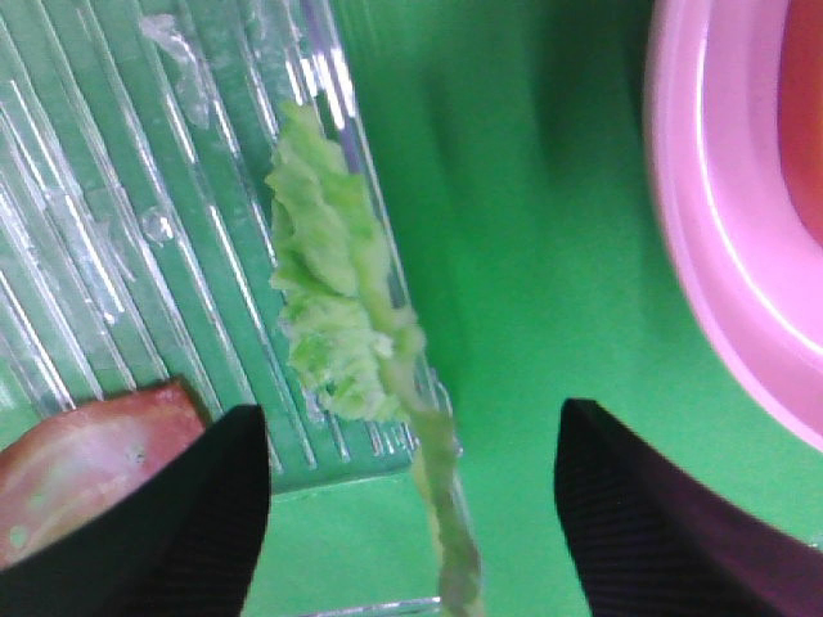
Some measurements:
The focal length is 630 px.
> does the gripper need to shift right to line up with the pink plate seen at (743,253)
a. Yes
b. No
a.
> How far is the pink plate seen at (743,253) in front of your fingers, counting only the direction they point?
a. 4.5cm
b. 7.7cm
a.
> Which way in the onboard image, up or down, gets the tool pointing at the pink plate seen at (743,253)?
a. down
b. up
b.
